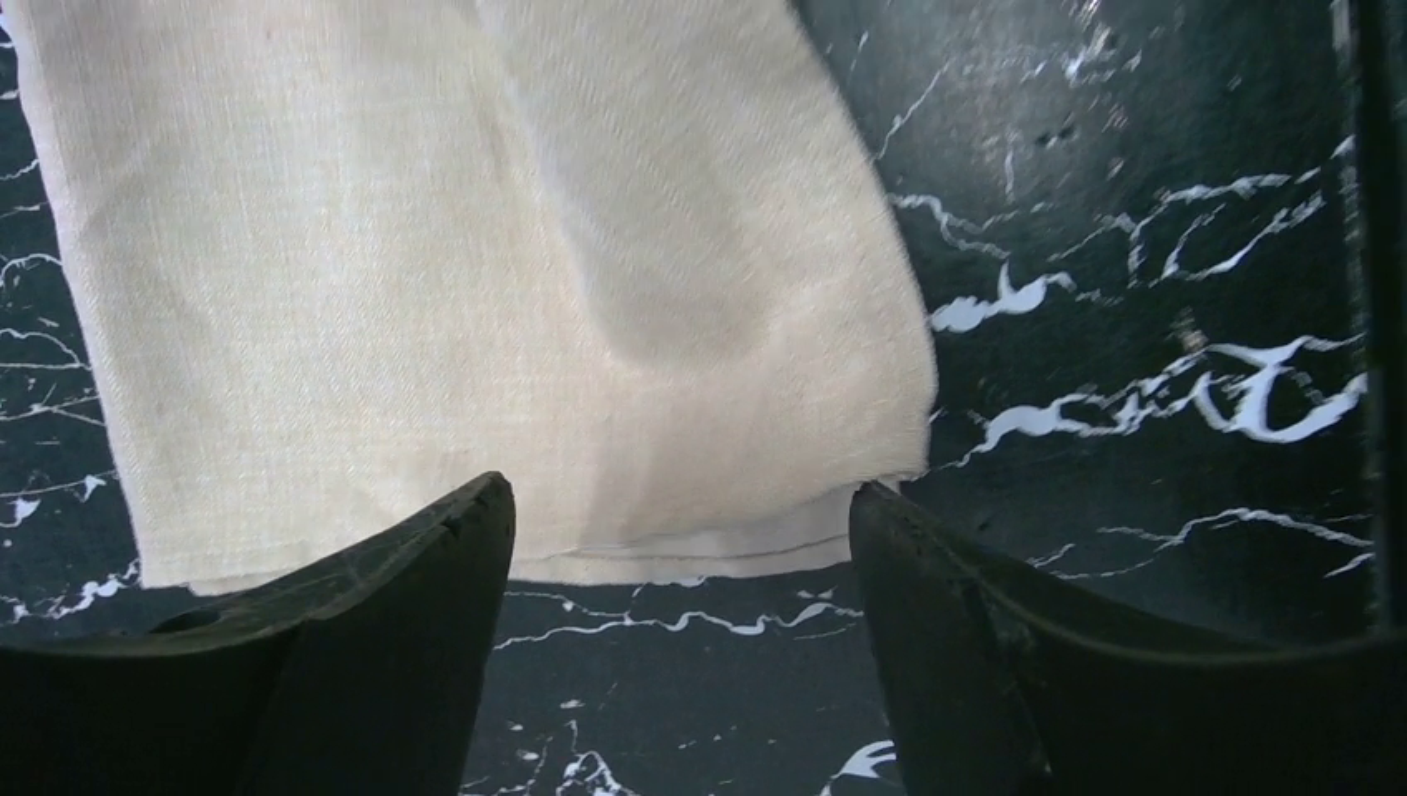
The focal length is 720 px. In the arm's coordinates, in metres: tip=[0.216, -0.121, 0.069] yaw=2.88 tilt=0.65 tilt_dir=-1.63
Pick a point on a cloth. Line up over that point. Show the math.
Cloth: at (481, 236)
Spot straight below the gripper: (713, 417)
Gap right in the image: about -0.065 m
Gap up in the image: about 0.051 m
Image right, in the arm's axes = (cos(yaw), sin(yaw)) = (cos(2.88), sin(2.88)) = (-0.966, 0.259)
Image up, in the arm's axes = (-sin(yaw), cos(yaw)) = (-0.259, -0.966)
Move = gap right * image right + gap up * image up = -0.065 * (-0.966, 0.259) + 0.051 * (-0.259, -0.966) = (0.050, -0.066) m
Target = tip + move = (0.216, -0.121) + (0.050, -0.066) = (0.266, -0.187) m
Distance to move = sqrt(0.050^2 + (-0.066)^2) = 0.083 m
Lined up before moving (within 0.02 m)? 0.083 >= 0.02, so no
